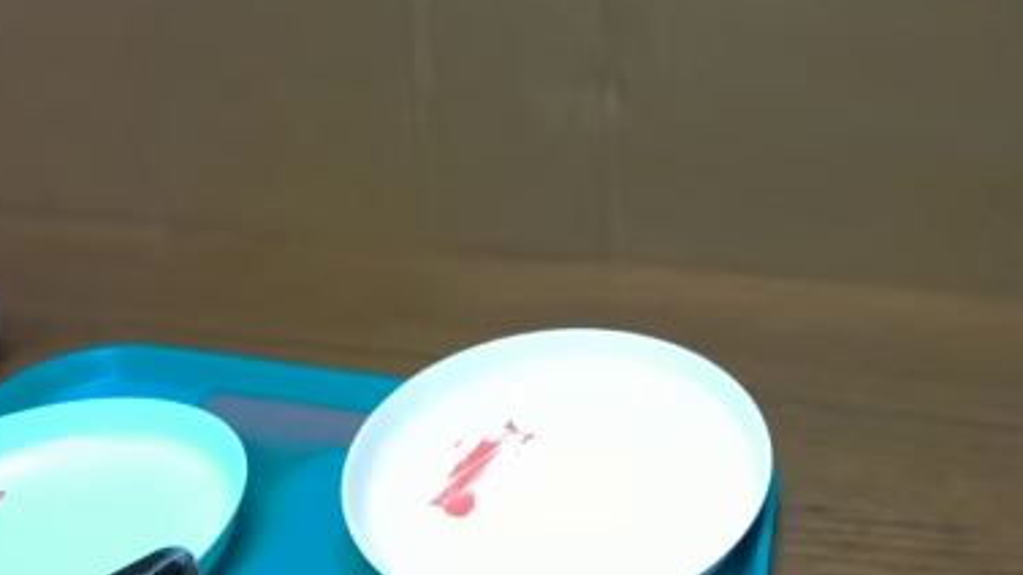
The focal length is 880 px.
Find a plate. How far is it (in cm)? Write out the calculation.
Position in the image: (557, 473)
Opposite edges: (359, 436), (755, 517)
Apparent span = sqrt((755 - 359)^2 + (517 - 436)^2) = 404 px
Physical span: about 18.2 cm
Distance = focal length * physical span / apparent span = 880 * 18.2 / 404 = 39.6 cm
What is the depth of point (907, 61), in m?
0.56
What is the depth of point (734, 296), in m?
0.60
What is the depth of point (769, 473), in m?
0.37
